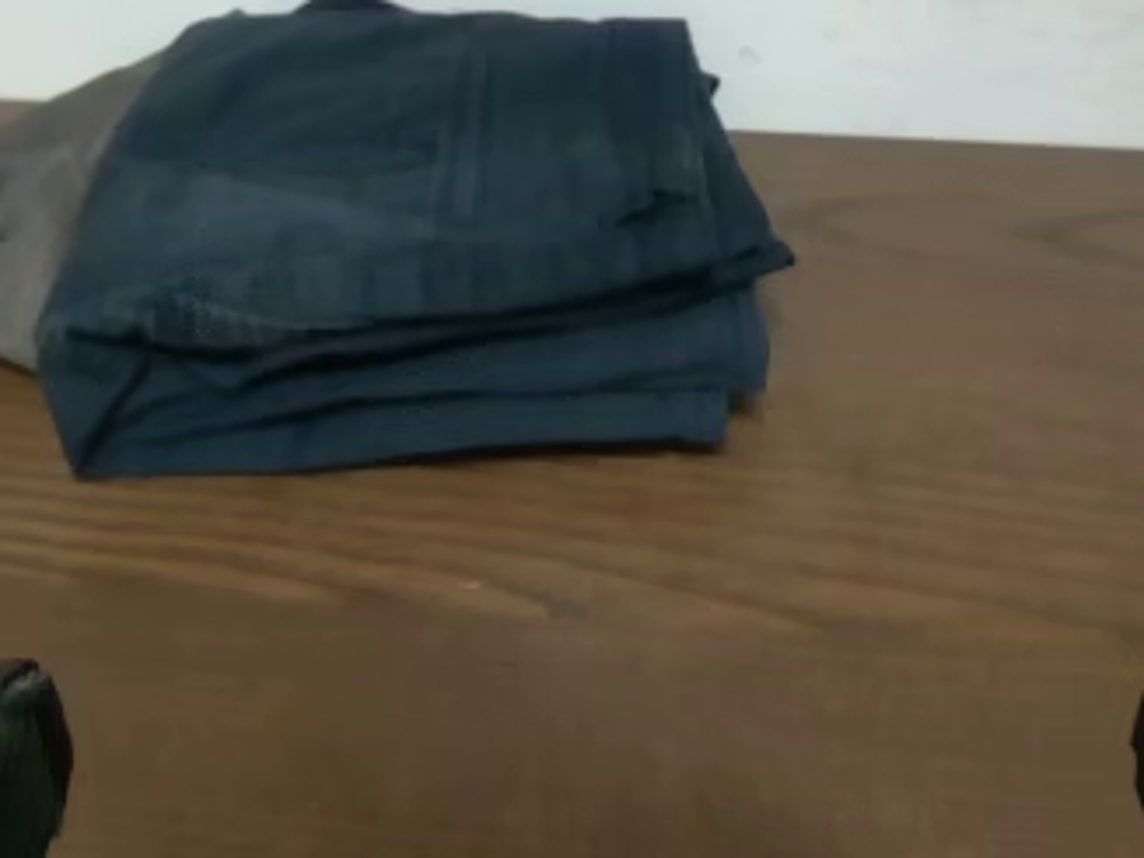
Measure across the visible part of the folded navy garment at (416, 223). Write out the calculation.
Real span ≈ 24.6 cm
Endpoints: (70, 246), (758, 201)
Span in the image = sqrt((758 - 70)^2 + (246 - 201)^2) = 689 px
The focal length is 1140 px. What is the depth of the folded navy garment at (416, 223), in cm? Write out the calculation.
Depth = focal length * real span / span in the image = 1140 * 24.6 / 689 = 40.7 cm
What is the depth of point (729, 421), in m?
0.395
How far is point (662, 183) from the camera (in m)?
0.427
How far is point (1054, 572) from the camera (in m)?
0.339
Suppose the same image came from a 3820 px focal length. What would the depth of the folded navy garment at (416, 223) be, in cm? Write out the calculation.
Depth = focal length * real span / span in the image = 3820 * 24.6 / 689 = 136.4 cm
